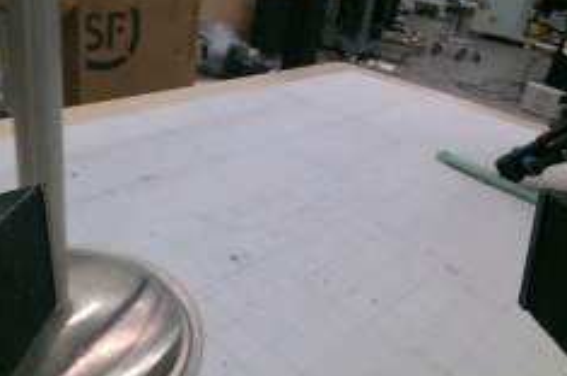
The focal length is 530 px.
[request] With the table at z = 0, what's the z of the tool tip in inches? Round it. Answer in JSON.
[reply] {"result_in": 5}
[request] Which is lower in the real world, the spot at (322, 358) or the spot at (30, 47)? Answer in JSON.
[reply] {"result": "spot at (322, 358)"}
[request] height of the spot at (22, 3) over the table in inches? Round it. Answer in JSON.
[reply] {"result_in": 6}
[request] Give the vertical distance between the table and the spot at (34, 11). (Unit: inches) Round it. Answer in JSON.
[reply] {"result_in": 6}
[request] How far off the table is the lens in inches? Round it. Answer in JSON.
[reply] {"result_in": 8}
